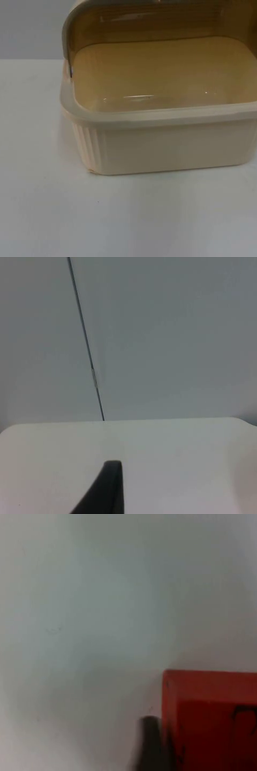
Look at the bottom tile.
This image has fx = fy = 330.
**Question:** What distance separates point (x=171, y=570) from the camera in cm? Number only.
**Answer:** 14.2

**Question:** Depth estimate for point (x=191, y=603), please. [cm] Number only.
**Answer:** 14.2

**Question:** depth from camera for point (x=90, y=568)
[cm] Number only.
**Answer:** 14.3

